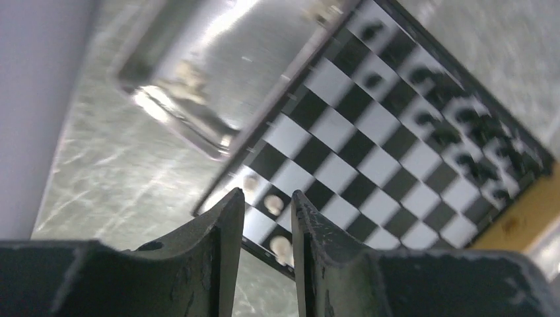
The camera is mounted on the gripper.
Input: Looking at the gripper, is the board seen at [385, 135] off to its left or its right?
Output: It's right for the board.
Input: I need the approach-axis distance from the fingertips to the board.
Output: Around 11.9 centimetres to go.
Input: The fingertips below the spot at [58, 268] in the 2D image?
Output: No.
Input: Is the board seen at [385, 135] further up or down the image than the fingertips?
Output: The board seen at [385, 135] is further up in the image.
